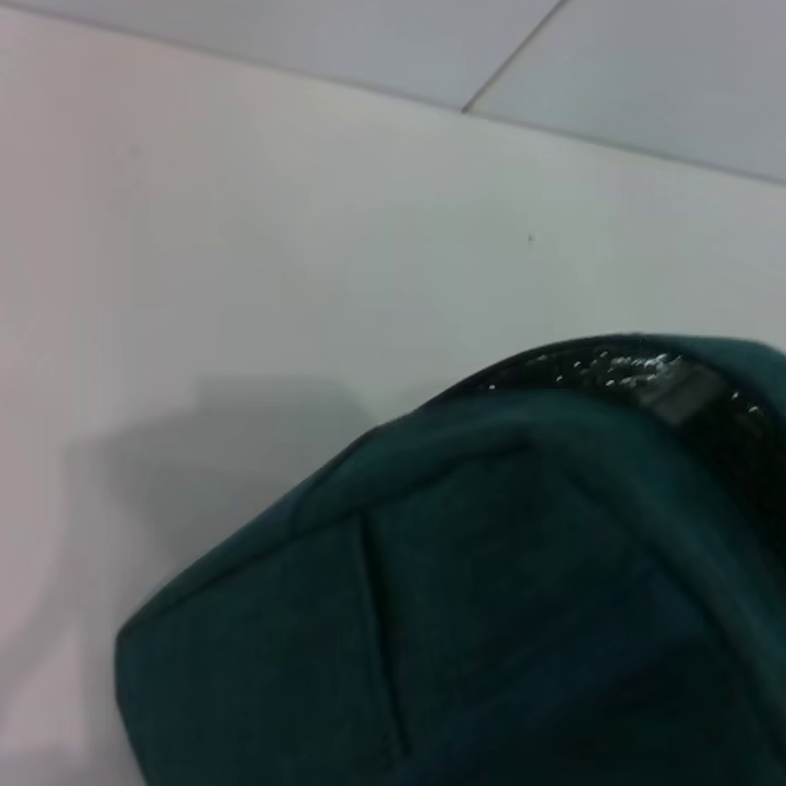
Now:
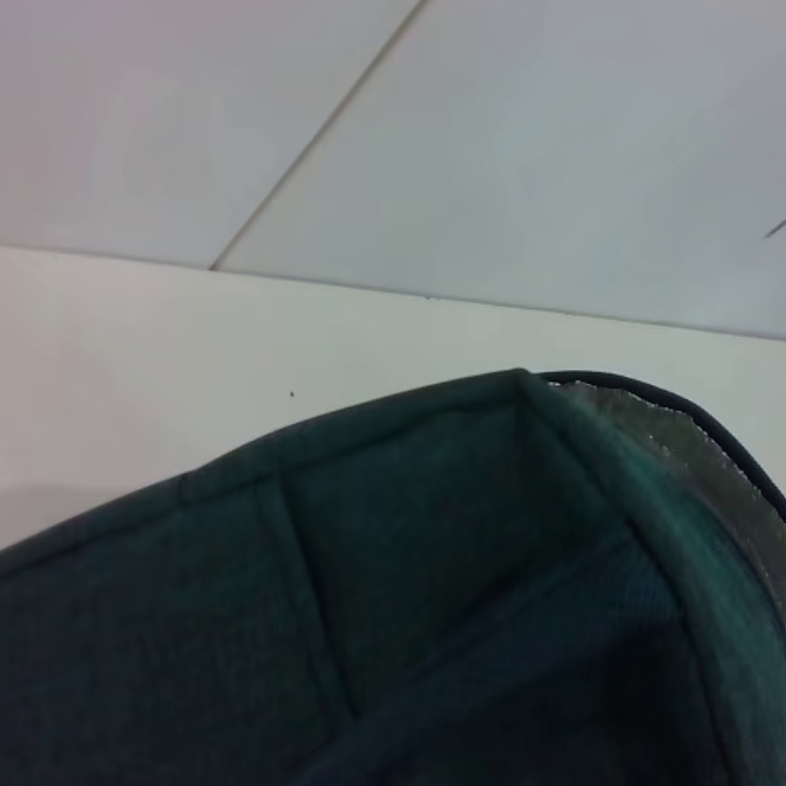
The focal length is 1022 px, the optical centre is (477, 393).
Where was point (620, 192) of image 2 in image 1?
out of view
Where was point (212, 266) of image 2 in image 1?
[465, 108]
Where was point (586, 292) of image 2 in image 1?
out of view
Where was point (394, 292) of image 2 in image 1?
[635, 148]
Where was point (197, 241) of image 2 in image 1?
[456, 78]
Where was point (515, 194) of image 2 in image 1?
[779, 49]
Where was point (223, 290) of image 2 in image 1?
[474, 130]
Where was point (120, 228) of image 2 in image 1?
[389, 59]
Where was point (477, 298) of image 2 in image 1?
[717, 163]
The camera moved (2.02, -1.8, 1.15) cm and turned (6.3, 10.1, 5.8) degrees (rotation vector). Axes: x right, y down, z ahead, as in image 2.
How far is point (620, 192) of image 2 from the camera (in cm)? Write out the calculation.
Same point in image 1: out of view, so can't triangulate
Depth ≈ 56.3 cm
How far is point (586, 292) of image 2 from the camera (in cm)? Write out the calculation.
Same point in image 1: out of view, so can't triangulate
Depth ≈ 66.0 cm
